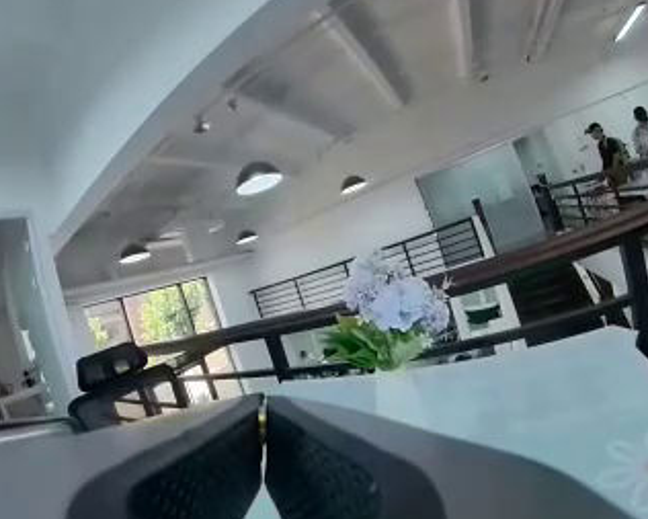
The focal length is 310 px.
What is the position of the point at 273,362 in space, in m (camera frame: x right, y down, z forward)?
(-0.206, 0.442, 1.284)

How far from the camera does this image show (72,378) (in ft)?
6.44

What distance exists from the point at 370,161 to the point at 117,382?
5.76m

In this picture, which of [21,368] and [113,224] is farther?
[113,224]

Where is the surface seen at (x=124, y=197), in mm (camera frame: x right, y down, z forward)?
(-3179, -971, 4214)

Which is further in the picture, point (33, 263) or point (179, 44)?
point (33, 263)

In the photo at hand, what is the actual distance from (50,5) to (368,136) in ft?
17.93

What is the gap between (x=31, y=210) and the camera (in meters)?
1.94

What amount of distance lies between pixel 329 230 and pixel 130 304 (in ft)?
14.04

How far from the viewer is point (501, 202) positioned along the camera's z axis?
5.48m

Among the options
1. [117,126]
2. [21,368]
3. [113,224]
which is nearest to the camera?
[117,126]

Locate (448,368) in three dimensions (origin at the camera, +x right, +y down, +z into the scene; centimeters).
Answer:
(35.1, 30.3, 84.5)

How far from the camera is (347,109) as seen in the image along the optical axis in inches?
201.21

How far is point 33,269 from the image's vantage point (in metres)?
1.93

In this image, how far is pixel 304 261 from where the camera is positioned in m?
6.65

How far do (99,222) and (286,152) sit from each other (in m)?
3.52

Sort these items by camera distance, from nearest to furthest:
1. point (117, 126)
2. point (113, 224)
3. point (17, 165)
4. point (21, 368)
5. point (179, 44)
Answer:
point (179, 44), point (117, 126), point (17, 165), point (21, 368), point (113, 224)

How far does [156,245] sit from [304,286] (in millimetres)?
3136

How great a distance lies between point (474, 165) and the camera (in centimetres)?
557.5

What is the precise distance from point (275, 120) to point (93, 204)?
10.127ft

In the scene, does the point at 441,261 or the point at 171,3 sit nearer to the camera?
the point at 171,3

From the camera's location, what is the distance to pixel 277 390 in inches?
41.09

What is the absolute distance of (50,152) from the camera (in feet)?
6.72
